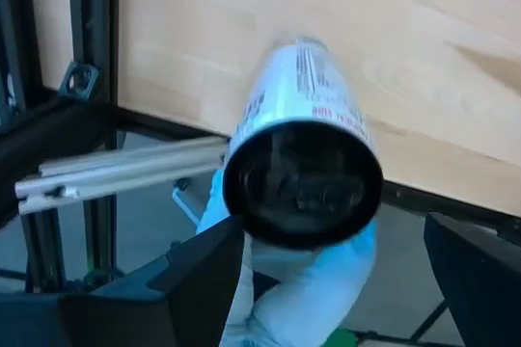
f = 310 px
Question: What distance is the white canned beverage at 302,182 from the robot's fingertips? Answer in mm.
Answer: Approximately 20 millimetres

